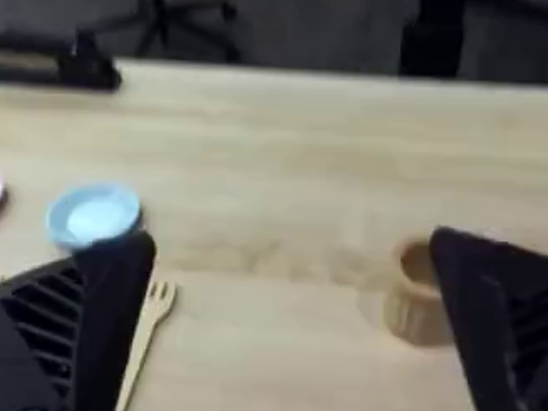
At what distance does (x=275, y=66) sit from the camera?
7.802ft

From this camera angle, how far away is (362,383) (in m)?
0.417

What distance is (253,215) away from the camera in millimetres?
538

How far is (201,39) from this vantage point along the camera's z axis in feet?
8.296

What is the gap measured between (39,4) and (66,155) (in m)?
2.724

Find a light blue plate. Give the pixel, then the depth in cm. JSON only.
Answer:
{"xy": [93, 215], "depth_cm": 53.7}

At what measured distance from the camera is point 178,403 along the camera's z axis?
0.409m

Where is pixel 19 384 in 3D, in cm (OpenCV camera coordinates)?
(-4.9, 3.5, 12.0)

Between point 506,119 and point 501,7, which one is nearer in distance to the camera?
point 506,119

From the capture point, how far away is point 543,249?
0.502 m

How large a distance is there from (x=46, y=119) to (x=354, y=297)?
0.388 metres

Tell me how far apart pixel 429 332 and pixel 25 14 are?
2.973 meters

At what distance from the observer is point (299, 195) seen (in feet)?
1.828

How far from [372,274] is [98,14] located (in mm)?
2741

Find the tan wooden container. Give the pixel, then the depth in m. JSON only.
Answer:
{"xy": [418, 292], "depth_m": 0.400}

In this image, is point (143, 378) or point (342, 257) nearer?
point (143, 378)

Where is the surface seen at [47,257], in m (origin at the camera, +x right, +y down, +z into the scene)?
(-0.186, 0.043, 0.508)

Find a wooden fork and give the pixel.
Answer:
(143, 341)

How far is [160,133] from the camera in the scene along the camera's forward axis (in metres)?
0.629

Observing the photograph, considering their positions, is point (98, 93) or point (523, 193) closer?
point (523, 193)
